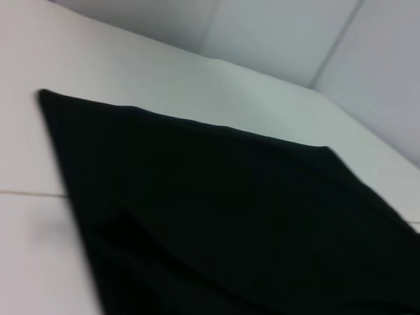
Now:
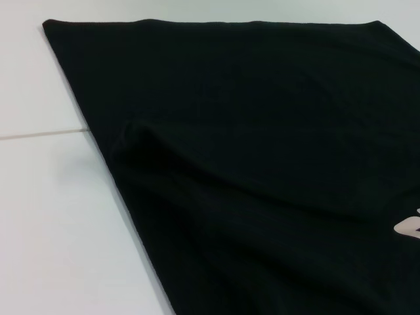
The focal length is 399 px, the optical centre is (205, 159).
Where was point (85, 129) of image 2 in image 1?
[63, 195]
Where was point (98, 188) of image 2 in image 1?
[66, 254]
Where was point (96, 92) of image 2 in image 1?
[78, 163]
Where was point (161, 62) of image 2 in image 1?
[140, 146]
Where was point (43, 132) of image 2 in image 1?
[23, 191]
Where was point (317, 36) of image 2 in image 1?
[275, 149]
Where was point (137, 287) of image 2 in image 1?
out of view
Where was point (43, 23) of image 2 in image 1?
[39, 92]
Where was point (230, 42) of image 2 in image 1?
[202, 140]
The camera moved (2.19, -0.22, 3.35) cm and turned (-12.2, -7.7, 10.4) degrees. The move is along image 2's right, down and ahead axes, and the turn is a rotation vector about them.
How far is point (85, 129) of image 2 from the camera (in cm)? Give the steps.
Match in image 1: (63, 195)
Lens distortion: small
Without the rotation = (63, 195) rotated by (12.2, 7.7, -10.4) degrees = (122, 130)
Parallax in x = 122 - 85 = 37 px
Pixels from centre = 122 - 205 = -83 px
Depth = (focal length · move right - pixels from centre · move ahead) / parallax = (399 · 2.19 - (-83) · 3.35) / 37 = (873.81 - (-278.05)) / 37 = 1151.86 / 37 = 31.1 cm
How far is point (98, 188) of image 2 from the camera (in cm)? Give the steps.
Match in image 1: (66, 254)
Lens distortion: small
Without the rotation = (66, 254) rotated by (12.2, 7.7, -10.4) degrees = (138, 183)
Parallax in x = 138 - 98 = 40 px
Pixels from centre = 138 - 205 = -67 px
Depth = (focal length · move right - pixels from centre · move ahead) / parallax = (399 · 2.19 - (-67) · 3.35) / 40 = (873.81 - (-224.45)) / 40 = 1098.26 / 40 = 27.5 cm
